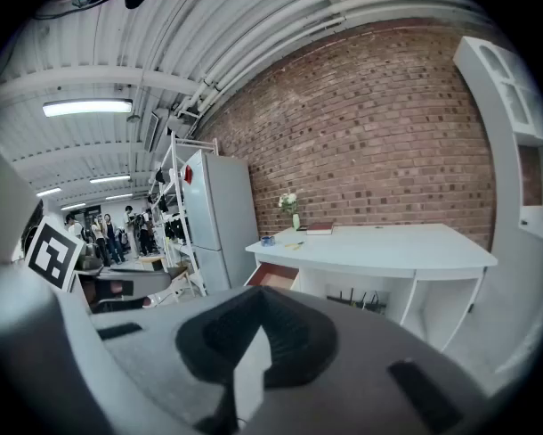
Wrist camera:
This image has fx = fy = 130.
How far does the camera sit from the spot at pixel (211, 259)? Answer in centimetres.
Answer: 109.9 centimetres.
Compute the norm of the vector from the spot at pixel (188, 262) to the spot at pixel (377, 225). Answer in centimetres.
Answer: The distance is about 193.5 centimetres.
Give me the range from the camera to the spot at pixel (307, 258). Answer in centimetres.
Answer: Around 55.7 centimetres.
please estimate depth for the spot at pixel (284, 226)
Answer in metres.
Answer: It's about 1.302 metres away.
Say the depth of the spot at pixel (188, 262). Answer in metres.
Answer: The camera is 1.420 metres from the spot at pixel (188, 262).
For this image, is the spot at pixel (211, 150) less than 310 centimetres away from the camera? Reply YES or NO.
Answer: YES.
